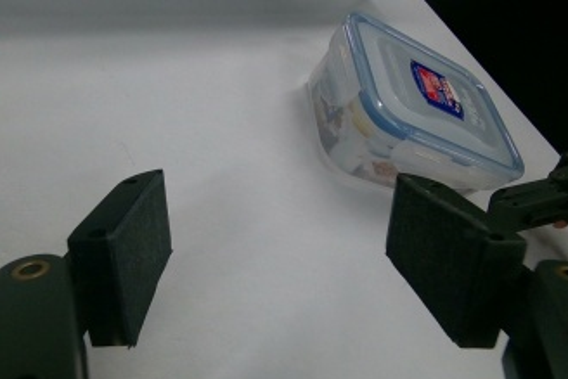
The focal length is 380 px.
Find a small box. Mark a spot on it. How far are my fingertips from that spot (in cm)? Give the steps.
Where the fingertips would meet: at (271, 191), depth ≈ 10.8 cm
Small box: at (413, 108), depth ≈ 19.4 cm
Ahead = object depth - fingertip depth = 19.4 - 10.8 = 8.6 cm
Right of the fingertips ≈ 7.7 cm
Down from the fingertips ≈ -4.7 cm
Distance = √(ahead² + right² + down²) = √(8.6² + 7.7² + (-4.7)²) = 12.5 cm
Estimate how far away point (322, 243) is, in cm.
18.6
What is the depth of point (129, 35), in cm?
19.2
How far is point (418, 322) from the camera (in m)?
0.191
